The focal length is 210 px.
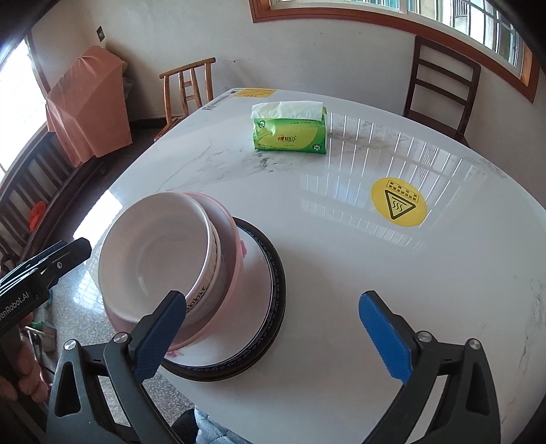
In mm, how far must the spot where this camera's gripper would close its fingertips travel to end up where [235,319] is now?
86

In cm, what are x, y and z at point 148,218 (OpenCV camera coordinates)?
(-12.0, -1.3, 17.9)

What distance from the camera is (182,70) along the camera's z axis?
94.5 cm

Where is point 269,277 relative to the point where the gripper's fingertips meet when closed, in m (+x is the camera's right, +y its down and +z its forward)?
(-0.004, 0.008, 0.076)

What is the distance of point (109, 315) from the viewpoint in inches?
5.30

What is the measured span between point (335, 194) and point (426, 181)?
0.614ft

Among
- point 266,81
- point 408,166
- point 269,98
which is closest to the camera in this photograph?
point 408,166

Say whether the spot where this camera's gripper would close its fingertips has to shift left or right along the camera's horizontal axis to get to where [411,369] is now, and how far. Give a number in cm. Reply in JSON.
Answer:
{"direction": "right", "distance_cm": 4.9}

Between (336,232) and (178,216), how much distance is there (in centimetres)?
19.4

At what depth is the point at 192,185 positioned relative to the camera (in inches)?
14.08

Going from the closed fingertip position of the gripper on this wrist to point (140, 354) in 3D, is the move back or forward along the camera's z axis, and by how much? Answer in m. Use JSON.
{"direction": "back", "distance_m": 0.072}

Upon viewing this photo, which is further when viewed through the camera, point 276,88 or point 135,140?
point 135,140

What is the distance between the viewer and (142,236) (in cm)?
18.0

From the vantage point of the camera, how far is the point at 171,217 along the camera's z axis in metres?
0.18

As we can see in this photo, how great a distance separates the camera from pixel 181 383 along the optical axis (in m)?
0.19

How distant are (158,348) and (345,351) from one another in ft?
0.63

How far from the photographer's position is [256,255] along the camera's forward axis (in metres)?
0.22

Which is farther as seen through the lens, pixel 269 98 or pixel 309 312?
pixel 269 98

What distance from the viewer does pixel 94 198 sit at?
56.15 inches

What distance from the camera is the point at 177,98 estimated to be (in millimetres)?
1152

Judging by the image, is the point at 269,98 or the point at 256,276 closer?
the point at 256,276

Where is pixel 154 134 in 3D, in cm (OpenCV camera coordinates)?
(-125.8, -104.6, 181.8)

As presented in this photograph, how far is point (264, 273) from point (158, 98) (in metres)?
2.14

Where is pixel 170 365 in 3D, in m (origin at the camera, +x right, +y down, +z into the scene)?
(-0.111, 0.145, 0.175)

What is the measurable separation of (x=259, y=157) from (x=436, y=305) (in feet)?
1.22

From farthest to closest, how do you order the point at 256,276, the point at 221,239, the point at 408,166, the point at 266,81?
the point at 266,81 > the point at 408,166 > the point at 256,276 > the point at 221,239

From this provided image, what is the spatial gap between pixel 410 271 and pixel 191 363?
27.3cm
